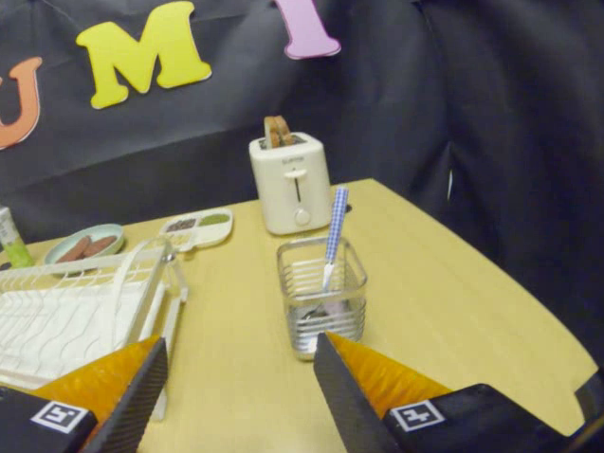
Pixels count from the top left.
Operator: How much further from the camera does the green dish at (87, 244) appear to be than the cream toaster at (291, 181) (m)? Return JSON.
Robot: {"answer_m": 0.077}
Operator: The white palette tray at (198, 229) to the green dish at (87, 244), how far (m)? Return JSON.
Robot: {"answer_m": 0.278}
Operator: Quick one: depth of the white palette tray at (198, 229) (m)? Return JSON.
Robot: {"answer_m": 0.591}
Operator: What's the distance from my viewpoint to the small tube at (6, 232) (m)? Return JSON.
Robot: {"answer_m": 0.435}
